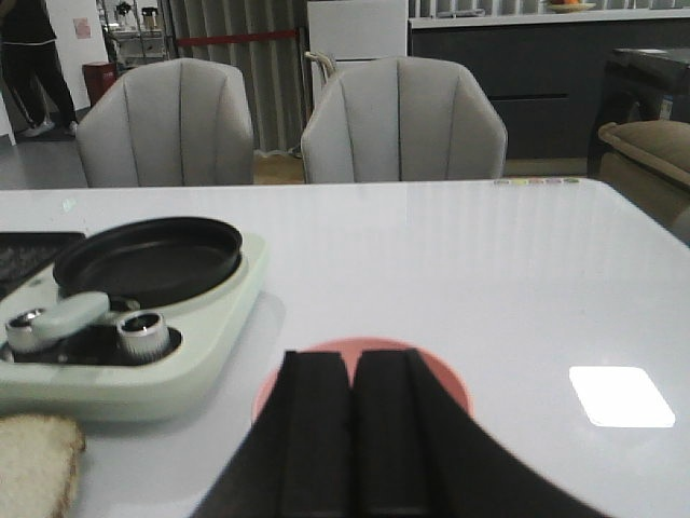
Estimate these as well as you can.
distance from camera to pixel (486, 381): 17 inches.
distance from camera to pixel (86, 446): 15 inches.
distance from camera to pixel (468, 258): 25 inches.
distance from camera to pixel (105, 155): 57 inches.
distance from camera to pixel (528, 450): 14 inches.
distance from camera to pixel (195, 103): 58 inches.
